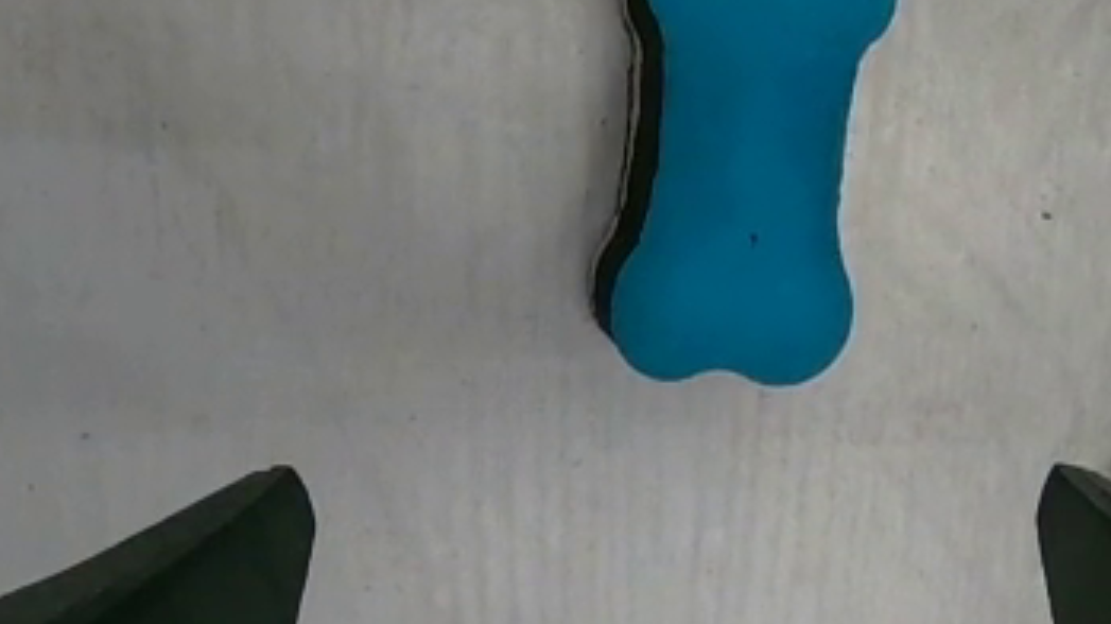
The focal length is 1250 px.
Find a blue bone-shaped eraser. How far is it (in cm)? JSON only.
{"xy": [743, 141], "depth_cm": 18.7}
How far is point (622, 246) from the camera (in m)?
0.192
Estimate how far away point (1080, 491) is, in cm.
13.8
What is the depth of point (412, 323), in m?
0.200
